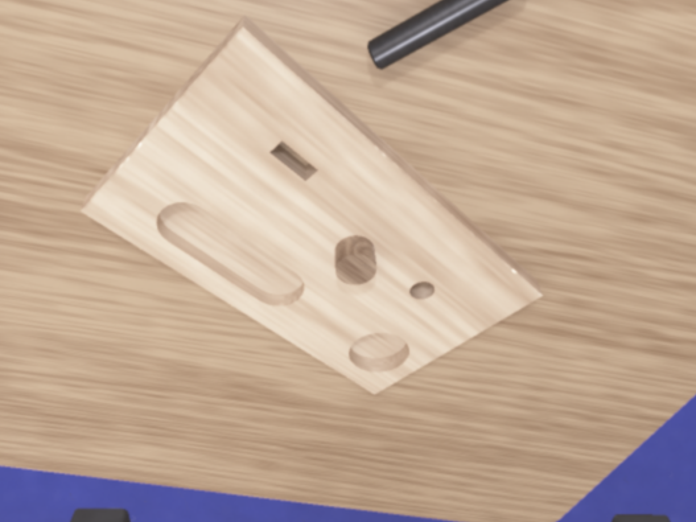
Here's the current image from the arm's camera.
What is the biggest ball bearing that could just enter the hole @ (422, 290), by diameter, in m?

0.009 metres

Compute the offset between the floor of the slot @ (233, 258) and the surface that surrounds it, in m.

0.006 metres

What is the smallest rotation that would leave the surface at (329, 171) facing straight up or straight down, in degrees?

0°

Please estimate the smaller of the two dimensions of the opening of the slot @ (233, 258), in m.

0.018 metres

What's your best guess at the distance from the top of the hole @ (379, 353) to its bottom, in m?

0.007 metres

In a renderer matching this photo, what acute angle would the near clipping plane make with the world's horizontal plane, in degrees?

42°

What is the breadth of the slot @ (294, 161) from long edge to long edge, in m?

0.005 metres

